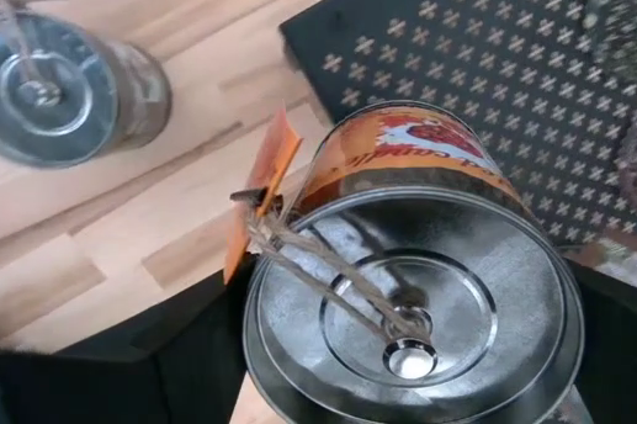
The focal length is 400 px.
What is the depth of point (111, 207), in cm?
30.0
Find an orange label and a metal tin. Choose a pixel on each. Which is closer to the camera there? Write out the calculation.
Orange label: pixel (396, 136), depth ~ 10.8 cm
Metal tin: pixel (109, 115), depth ~ 20.3 cm
Depths: 10.8 < 20.3
Closer to the camera: orange label
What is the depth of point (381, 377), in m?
0.096
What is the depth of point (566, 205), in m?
0.210
